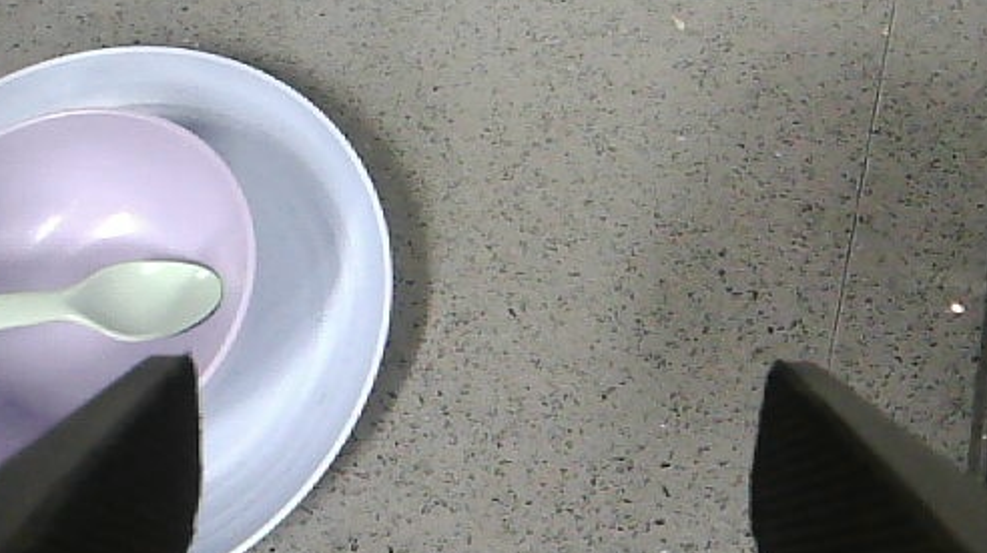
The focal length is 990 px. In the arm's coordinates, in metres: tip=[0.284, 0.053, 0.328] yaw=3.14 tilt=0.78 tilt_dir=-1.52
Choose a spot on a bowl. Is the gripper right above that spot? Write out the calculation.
Bowl: pixel (75, 193)
Where the gripper would land: (511, 550)
Gap right in the image ≈ -0.182 m
Gap up in the image ≈ 0.140 m
Image right, in the arm's axes = (cos(yaw), sin(yaw)) = (cos(3.14), sin(3.14)) = (-1.000, 0.002)
Image up, in the arm's axes = (-sin(yaw), cos(yaw)) = (-0.002, -1.000)
Move = gap right × image right + gap up × image up = -0.182 × (-1.000, 0.002) + 0.140 × (-0.002, -1.000) = (0.182, -0.140) m
Goal = tip + move = (0.284, 0.053) + (0.182, -0.140) = (0.466, -0.087) m
Distance to move = √(0.182² + (-0.140)²) = 0.230 m
Lined up (within 0.02 m)? 0.230 ≥ 0.02, so no
